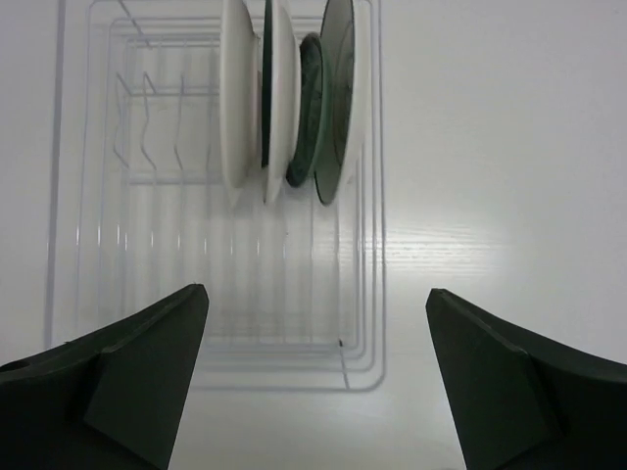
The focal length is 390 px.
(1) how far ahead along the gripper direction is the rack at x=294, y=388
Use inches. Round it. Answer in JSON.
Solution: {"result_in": 3}
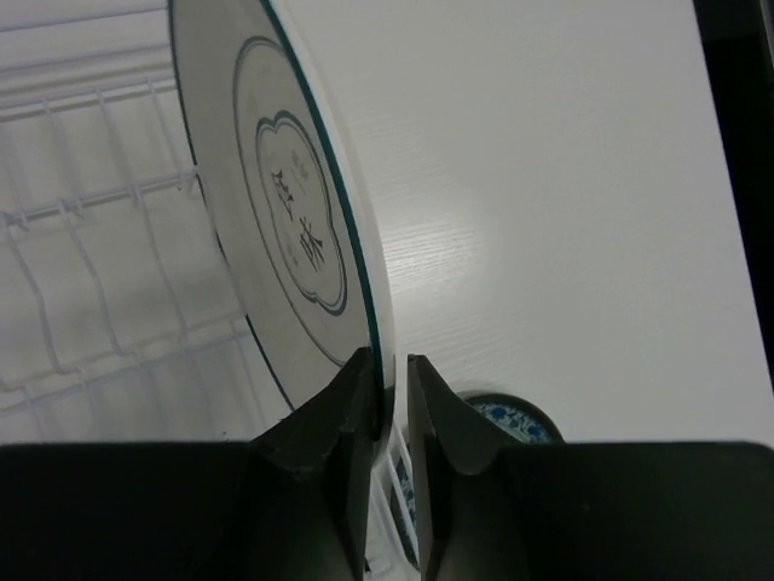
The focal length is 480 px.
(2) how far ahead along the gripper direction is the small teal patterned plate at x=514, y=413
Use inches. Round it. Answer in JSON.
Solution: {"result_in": 4}
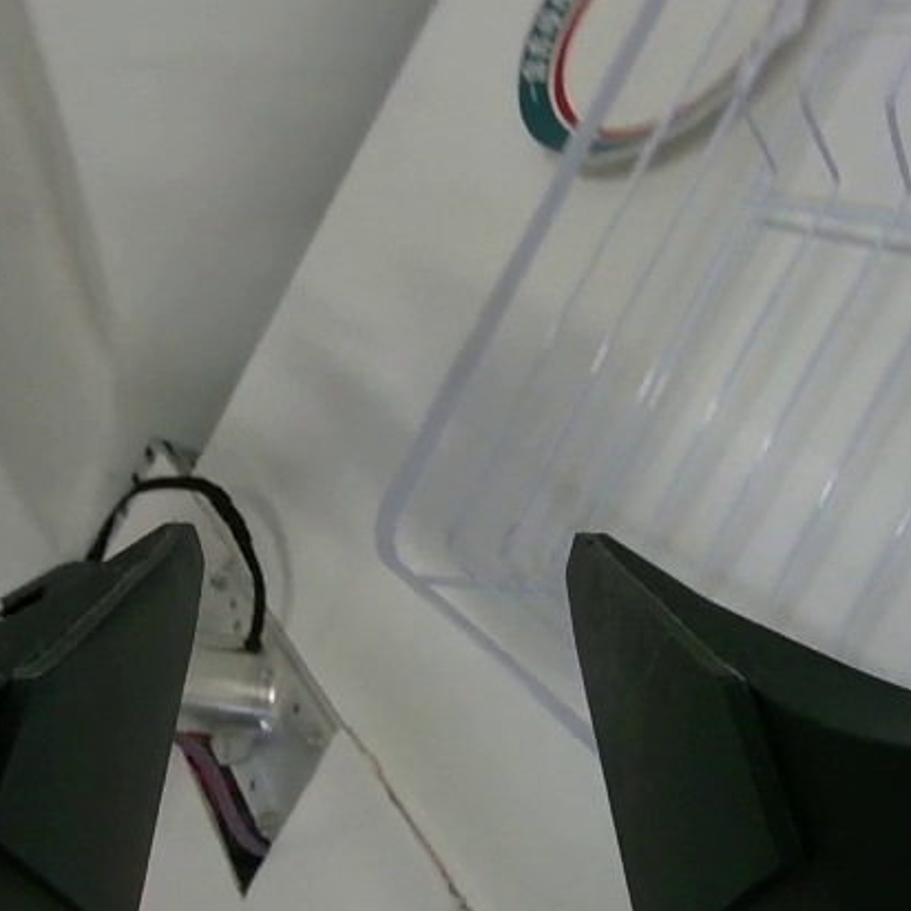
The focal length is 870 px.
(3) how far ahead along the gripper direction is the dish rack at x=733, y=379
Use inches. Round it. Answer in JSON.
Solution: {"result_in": 8}
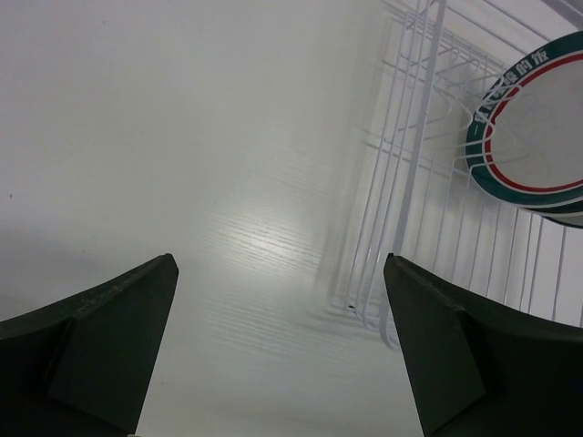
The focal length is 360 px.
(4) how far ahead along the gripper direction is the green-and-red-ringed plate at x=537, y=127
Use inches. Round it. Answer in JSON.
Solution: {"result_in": 10}
